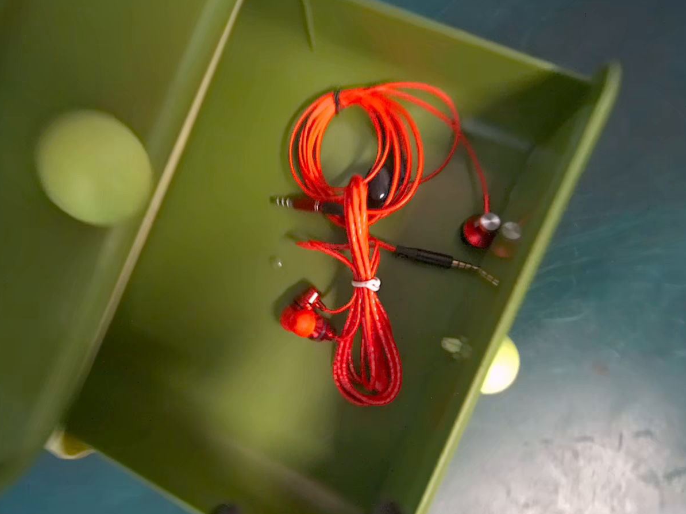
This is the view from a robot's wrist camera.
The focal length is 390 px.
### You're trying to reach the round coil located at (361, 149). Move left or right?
right

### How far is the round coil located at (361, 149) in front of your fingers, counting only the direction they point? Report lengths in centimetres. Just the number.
13.4

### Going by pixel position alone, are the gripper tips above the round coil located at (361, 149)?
no

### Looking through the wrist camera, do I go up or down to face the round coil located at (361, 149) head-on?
up

